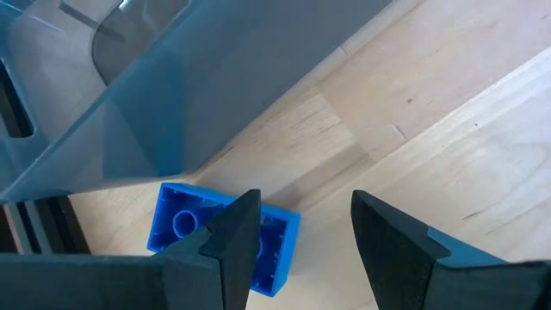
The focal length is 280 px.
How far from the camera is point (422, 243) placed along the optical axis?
2.56 inches

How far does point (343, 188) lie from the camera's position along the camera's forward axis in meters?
0.151

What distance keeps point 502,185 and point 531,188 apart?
1.1cm

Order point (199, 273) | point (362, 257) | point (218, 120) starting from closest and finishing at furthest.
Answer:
point (199, 273), point (362, 257), point (218, 120)

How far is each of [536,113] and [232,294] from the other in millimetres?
160

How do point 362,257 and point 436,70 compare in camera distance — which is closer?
point 362,257

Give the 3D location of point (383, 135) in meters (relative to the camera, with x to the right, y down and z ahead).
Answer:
(0.056, -0.011, 0.148)

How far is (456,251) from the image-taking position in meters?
0.062

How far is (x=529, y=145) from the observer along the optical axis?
131mm

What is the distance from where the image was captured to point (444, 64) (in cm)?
14.6

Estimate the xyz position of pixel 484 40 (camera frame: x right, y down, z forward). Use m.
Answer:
(0.107, -0.060, 0.142)

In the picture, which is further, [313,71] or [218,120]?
[313,71]

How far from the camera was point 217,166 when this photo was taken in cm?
16.8

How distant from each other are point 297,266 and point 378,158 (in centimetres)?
7.3

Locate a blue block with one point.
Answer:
[278,249]

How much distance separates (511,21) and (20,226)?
30.5 cm

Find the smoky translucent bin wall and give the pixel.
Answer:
(173, 96)

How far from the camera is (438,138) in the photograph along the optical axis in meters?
0.141

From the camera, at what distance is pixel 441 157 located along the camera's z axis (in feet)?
0.458
